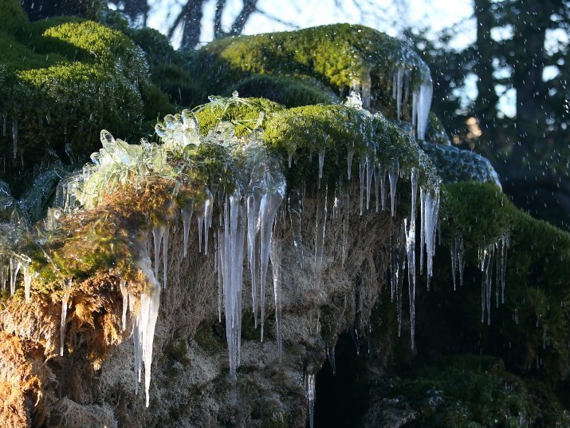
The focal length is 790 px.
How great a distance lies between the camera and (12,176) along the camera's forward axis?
5.58m

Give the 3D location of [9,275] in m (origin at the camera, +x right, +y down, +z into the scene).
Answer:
(-1.44, 0.32, 4.10)

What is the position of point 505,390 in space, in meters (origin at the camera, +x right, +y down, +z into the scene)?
(1.86, 1.49, 6.65)

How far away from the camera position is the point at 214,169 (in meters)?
4.61

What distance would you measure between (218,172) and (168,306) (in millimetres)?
889

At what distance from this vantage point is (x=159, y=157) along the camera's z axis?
4.57 metres

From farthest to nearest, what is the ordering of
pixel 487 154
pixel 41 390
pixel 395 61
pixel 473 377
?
pixel 487 154
pixel 395 61
pixel 473 377
pixel 41 390

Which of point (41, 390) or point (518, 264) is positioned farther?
point (518, 264)

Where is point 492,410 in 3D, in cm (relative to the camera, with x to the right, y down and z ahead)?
(168, 159, 640)

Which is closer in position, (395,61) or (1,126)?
(1,126)

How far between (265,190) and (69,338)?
144cm

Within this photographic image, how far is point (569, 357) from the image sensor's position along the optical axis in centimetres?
736

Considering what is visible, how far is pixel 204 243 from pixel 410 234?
1.86 metres

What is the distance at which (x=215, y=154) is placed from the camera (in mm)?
4695

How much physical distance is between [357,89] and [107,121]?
330cm

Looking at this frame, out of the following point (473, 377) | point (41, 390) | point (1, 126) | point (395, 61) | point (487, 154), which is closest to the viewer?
point (41, 390)

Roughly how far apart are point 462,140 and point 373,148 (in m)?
10.5

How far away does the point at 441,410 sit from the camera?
629cm

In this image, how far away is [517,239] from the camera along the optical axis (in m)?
7.31

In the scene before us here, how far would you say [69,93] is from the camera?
18.4ft

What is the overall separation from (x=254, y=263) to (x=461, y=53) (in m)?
12.1

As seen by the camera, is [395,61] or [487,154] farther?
[487,154]

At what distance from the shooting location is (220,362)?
5.36 metres
